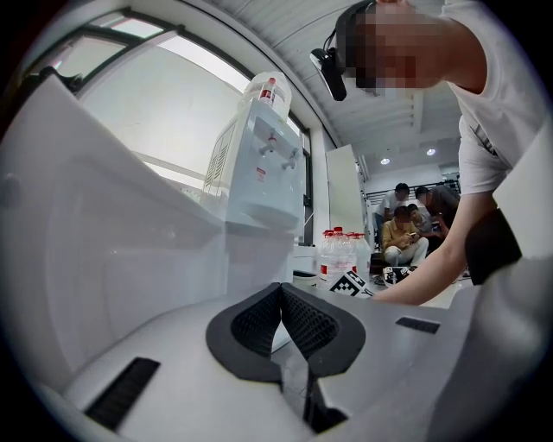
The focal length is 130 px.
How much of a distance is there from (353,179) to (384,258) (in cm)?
111.2

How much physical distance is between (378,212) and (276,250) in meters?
2.33

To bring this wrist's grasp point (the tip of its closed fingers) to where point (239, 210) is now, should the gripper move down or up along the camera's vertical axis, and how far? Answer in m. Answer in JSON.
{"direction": "up", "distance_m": 0.076}

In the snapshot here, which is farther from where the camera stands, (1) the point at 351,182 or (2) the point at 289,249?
(1) the point at 351,182

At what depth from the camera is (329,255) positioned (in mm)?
809

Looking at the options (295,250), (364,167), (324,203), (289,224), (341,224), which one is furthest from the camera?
(364,167)

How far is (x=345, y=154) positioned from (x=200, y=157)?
1786 mm

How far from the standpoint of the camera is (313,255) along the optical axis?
120.1 cm

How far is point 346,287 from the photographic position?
0.26 metres

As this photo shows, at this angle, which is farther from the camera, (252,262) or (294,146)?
(294,146)

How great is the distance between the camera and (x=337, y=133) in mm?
2501

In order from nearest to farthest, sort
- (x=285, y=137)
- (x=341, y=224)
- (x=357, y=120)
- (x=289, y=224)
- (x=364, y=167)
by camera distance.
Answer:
(x=289, y=224) < (x=285, y=137) < (x=341, y=224) < (x=357, y=120) < (x=364, y=167)

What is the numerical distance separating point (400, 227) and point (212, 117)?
92.90 inches

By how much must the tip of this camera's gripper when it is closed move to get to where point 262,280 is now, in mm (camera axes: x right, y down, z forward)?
(-57, 127, 255)

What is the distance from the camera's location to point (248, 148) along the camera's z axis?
315 mm

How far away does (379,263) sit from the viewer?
1.63 meters

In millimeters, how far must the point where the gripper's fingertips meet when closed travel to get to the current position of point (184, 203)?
126

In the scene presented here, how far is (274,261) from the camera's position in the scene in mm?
402

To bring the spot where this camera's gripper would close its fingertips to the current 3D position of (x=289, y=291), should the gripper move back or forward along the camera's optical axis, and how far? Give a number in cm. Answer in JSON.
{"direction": "back", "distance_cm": 2.0}

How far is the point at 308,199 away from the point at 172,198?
183.6 cm

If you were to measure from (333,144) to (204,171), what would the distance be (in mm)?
2720

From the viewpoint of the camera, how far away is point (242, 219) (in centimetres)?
27.7

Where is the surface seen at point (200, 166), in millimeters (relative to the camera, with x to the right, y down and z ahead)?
(-560, -391, 821)

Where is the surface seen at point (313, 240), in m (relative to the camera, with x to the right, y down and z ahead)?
(0.462, 0.270, 1.711)

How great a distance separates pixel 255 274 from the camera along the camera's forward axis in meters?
0.35

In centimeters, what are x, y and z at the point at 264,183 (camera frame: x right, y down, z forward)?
(-4.2, -11.1, 38.2)
